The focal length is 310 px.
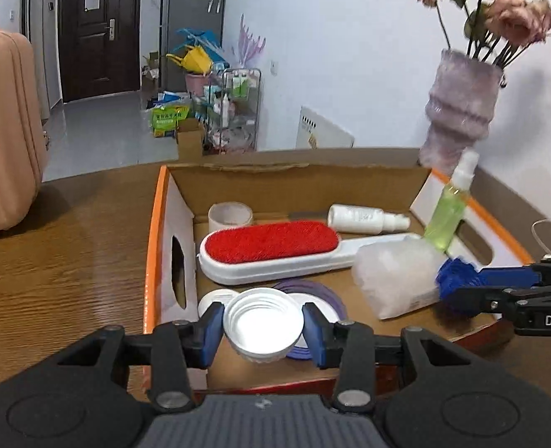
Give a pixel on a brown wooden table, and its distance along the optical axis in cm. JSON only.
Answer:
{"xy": [50, 270], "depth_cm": 24.1}

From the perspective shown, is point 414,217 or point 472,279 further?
point 414,217

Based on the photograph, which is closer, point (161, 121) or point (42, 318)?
point (42, 318)

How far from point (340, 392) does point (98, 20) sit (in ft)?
15.40

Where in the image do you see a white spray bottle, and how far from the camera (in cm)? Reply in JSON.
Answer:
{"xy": [366, 217], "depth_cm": 32.6}

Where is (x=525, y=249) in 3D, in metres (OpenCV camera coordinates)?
(0.398, 0.036, 0.371)

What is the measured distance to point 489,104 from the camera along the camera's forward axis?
423 mm

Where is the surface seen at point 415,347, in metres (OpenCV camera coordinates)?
(0.043, 0.037, 0.082)

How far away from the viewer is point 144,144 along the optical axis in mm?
2318

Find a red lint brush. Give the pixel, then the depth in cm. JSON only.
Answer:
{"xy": [270, 252], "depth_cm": 25.7}

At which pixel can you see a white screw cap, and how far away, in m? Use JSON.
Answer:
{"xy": [262, 325], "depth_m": 0.137}

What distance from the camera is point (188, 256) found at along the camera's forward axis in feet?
0.84

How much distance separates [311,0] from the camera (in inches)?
46.29

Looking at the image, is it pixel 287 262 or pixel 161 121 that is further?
pixel 161 121

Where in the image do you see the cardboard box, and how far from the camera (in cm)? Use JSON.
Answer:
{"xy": [154, 241], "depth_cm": 19.0}

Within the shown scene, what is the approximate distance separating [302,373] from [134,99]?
4.14 m

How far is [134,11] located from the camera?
10.318 ft

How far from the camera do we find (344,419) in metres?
0.05

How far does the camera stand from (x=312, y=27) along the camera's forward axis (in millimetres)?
1221

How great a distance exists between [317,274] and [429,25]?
2.815ft

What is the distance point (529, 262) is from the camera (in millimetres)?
223

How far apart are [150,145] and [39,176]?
2.20 meters
